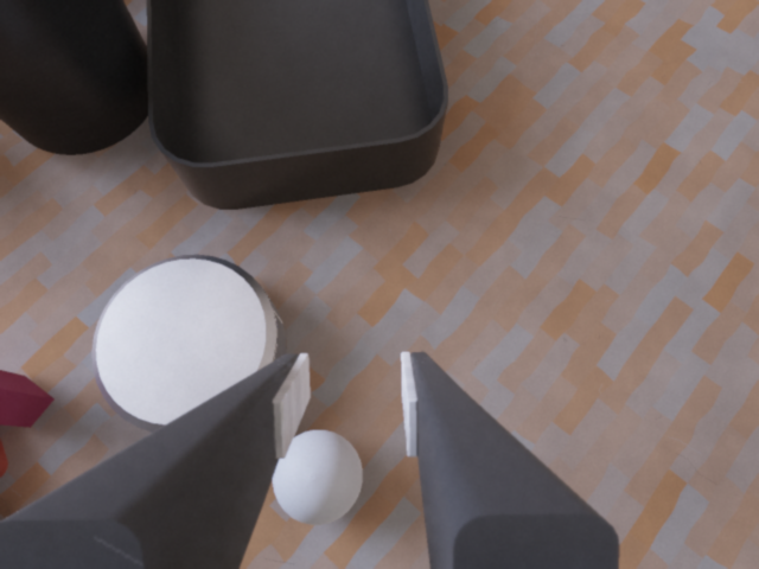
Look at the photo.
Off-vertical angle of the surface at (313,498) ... 65 degrees
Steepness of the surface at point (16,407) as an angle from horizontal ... 90 degrees
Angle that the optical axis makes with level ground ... 72 degrees
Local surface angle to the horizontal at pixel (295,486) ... 24 degrees
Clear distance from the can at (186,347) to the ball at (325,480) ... 2.4 centimetres
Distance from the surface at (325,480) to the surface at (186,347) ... 8.6 centimetres
